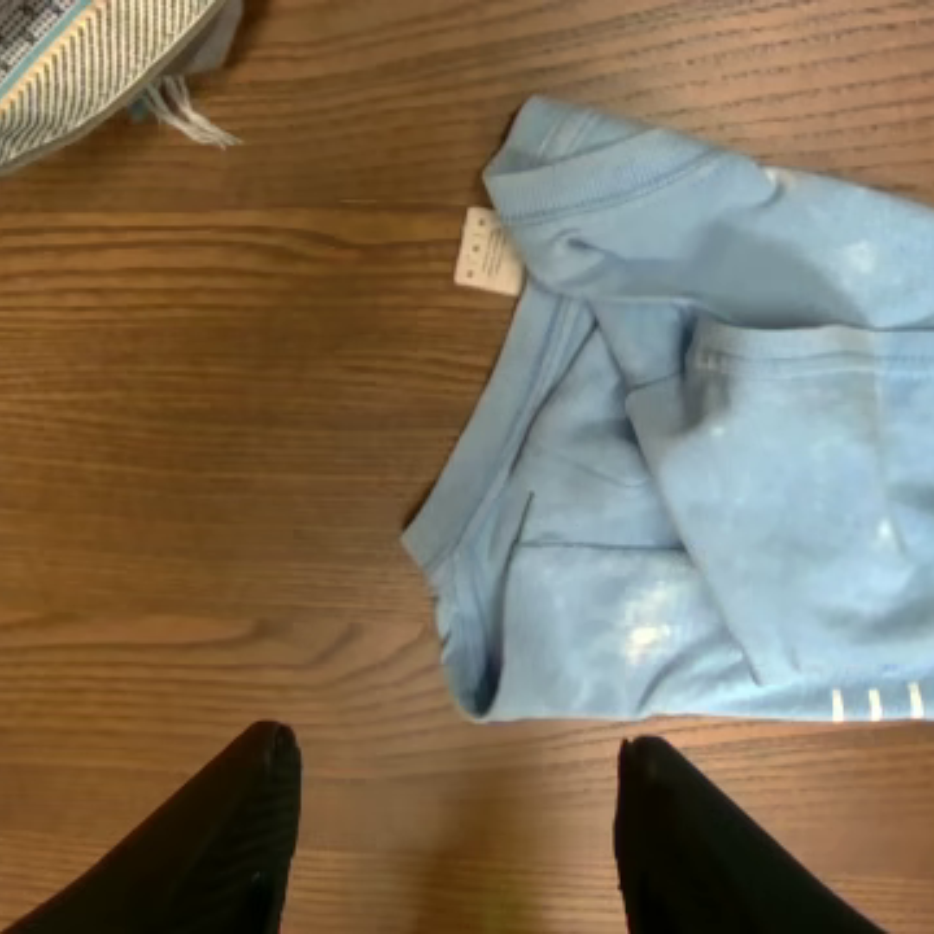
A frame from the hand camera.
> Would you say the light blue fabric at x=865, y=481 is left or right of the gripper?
Right!
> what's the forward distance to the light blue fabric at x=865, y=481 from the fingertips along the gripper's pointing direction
Around 7.9in to go.
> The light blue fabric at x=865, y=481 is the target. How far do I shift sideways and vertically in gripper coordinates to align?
The gripper should go 5.7in right and 2.6in down.
